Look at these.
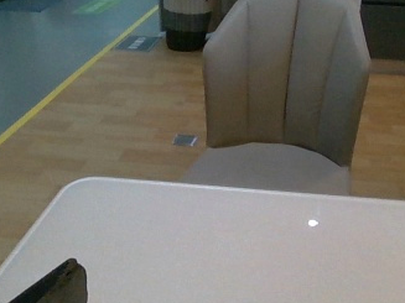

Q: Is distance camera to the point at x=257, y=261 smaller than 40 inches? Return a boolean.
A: true
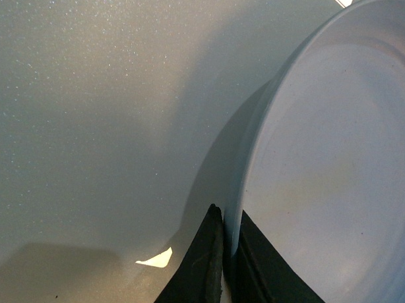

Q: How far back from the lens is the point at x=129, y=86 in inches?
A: 4.0 inches
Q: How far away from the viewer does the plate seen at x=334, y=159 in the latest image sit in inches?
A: 5.4 inches
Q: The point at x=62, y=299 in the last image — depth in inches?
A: 3.8 inches
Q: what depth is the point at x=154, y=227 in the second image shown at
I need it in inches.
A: 4.2 inches
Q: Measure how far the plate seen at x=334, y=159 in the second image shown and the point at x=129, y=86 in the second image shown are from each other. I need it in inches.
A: 4.2 inches
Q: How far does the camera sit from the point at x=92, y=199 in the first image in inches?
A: 31.3 inches
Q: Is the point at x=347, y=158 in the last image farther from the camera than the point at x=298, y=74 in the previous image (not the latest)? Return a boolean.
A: false
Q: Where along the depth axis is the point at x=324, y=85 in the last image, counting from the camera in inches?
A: 5.1 inches
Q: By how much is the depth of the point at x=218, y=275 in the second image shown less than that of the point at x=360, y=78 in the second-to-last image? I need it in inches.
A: 44.6 inches
